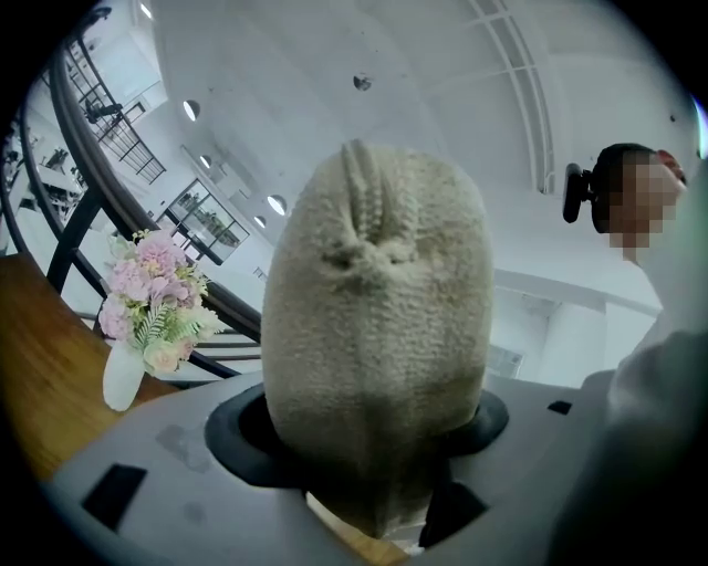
[request] Kindly provide the distance between the surface at (235, 299) and the surface at (339, 138). (in m)
[reply] 3.02 metres
[request] Work out how far the surface at (474, 144) is from the surface at (437, 147). (in m)
[reply] 0.47 metres
[request] What is the Euclidean distance between the surface at (371, 133) and the surface at (483, 167) in m?
[reply] 1.63 metres
[request] Tell me if the surface at (437, 147) is nearer to the camera than 3.2 metres.
[reply] Yes
[request] Which sits further from the lens, the surface at (235, 299) or the surface at (339, 138)?
[reply] The surface at (339, 138)
[request] Compute the depth of the surface at (483, 167) in camera coordinates. (in m)
[reply] 1.55 metres
[request] The surface at (474, 144): less than 2.8 metres from camera?
[reply] Yes
